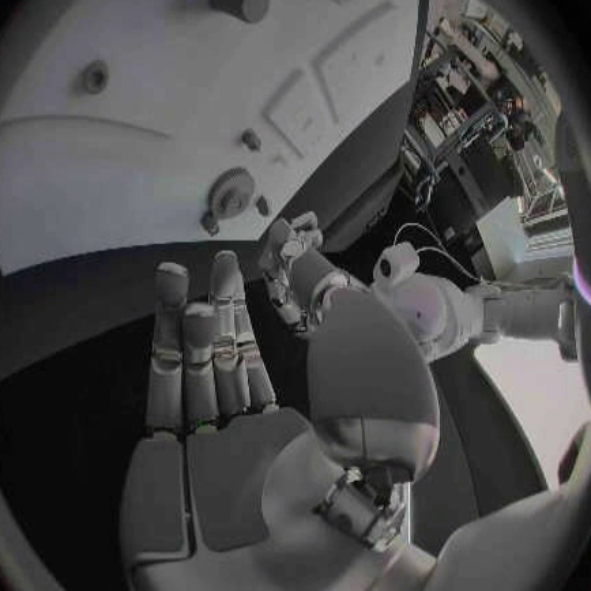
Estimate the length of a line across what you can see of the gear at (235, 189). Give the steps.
Physical size ≈ 5.8 cm
Edge pixels: (210, 209), (253, 177)
Apparent size = √((253 - 210)² + (209 - 177)²) = 54 px
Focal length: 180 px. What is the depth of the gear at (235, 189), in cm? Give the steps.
Depth = focal length × physical size / apparent size = 180 × 5.8 / 54 = 19.3 cm
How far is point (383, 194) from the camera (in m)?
0.95
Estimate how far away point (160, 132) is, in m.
0.10
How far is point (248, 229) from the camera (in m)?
0.32
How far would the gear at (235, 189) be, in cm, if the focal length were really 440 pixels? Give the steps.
Depth = focal length × physical size / apparent size = 440 × 5.8 / 54 = 47.3 cm
